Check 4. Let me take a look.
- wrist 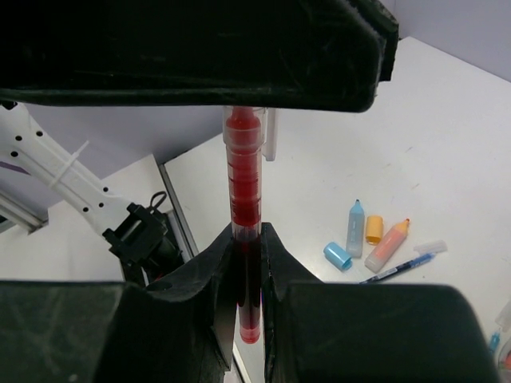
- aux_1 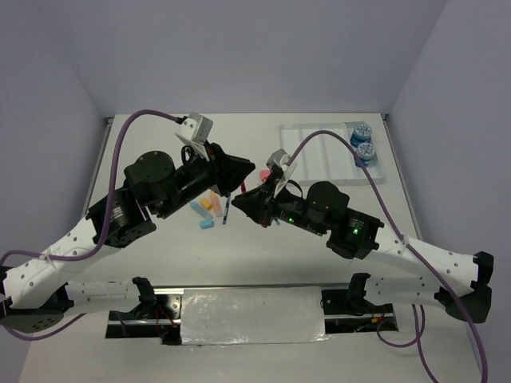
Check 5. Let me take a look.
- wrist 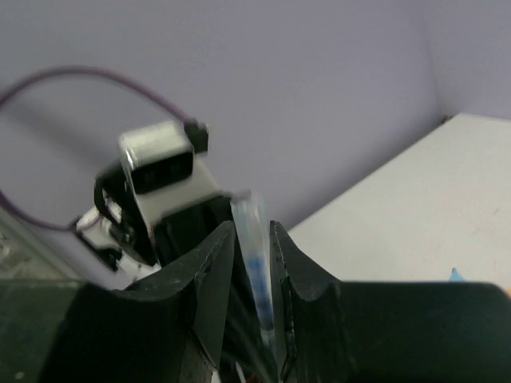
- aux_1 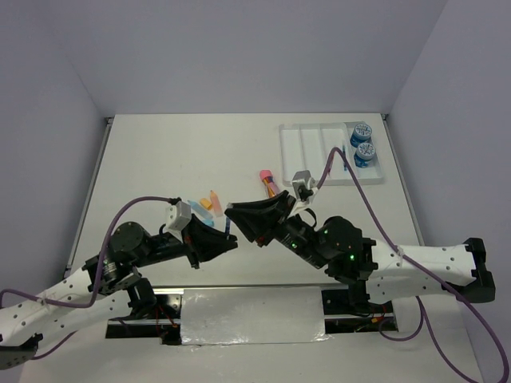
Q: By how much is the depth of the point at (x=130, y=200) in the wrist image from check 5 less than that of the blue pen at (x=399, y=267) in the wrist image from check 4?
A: 19.2 centimetres
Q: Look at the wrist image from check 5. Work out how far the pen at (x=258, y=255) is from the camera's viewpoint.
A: 14.3 centimetres
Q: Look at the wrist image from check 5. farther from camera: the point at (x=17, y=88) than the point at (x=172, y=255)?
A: yes
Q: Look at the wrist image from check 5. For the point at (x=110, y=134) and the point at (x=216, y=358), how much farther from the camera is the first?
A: 48.7 centimetres
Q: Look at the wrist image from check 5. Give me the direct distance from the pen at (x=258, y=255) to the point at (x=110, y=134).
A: 55.5 centimetres
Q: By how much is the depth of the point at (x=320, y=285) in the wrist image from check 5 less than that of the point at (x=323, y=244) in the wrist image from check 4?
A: 43.2 centimetres
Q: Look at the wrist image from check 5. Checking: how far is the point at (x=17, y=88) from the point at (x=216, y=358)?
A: 61.4 centimetres
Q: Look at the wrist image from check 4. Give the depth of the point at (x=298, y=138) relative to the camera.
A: 66.5 centimetres
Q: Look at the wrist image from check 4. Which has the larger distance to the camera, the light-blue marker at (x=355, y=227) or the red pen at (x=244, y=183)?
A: the light-blue marker
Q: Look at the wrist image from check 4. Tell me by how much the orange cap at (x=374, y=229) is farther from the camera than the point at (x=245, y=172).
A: 39.4 centimetres
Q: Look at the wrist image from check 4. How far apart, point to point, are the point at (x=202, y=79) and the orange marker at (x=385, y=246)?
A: 46.4 centimetres
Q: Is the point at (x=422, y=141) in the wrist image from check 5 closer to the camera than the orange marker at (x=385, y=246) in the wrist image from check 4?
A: no
